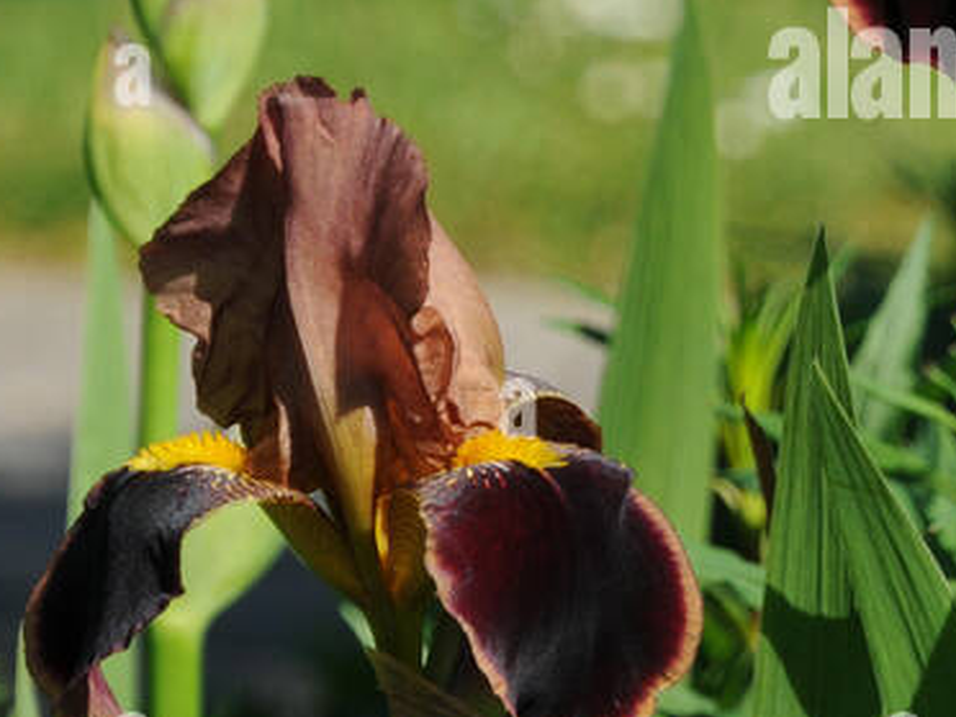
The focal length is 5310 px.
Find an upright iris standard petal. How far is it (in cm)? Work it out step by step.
Pixel: (330, 304)
Edges: (265, 91), (389, 489)
Size in the image = √((389 - 265)² + (489 - 91)²) = 417 px
Real size ≈ 6.9 cm
Depth = focal length · real size / size in the image = 5310 · 6.9 / 417 = 87.9 cm
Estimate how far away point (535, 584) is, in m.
0.85
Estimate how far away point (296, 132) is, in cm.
87.4
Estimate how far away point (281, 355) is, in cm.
88.4
